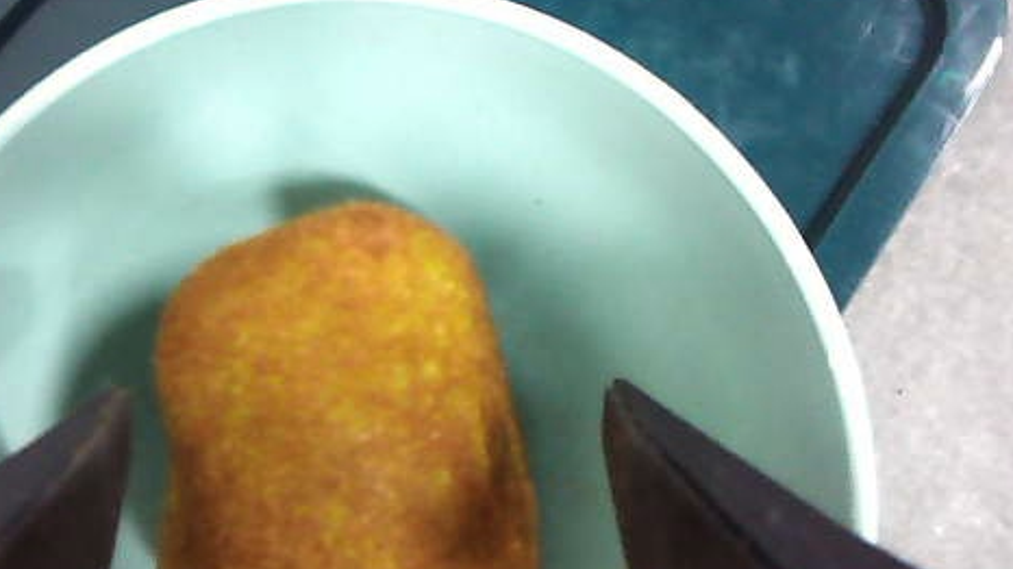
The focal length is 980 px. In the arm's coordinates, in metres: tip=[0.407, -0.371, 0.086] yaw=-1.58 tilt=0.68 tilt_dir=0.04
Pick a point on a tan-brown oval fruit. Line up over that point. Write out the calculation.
Tan-brown oval fruit: at (344, 448)
Where the gripper would land: (380, 418)
Error right in the image ≈ -0.004 m
Error up in the image ≈ -0.004 m
Image right, in the arm's axes = (cos(yaw), sin(yaw)) = (cos(-1.58), sin(-1.58)) = (-0.009, -1.000)
Image up, in the arm's axes = (-sin(yaw), cos(yaw)) = (1.000, -0.009)
Move = error right × image right + error up × image up = -0.004 × (-0.009, -1.000) + (-0.004) × (1.000, -0.009) = (-0.004, 0.004) m
New position = tip + move = (0.407, -0.371) + (-0.004, 0.004) = (0.403, -0.367) m
Distance to move = √((-0.004)² + 0.004²) = 0.006 m
Lined up before the move (within 0.02 m)? 0.006 < 0.02, so yes
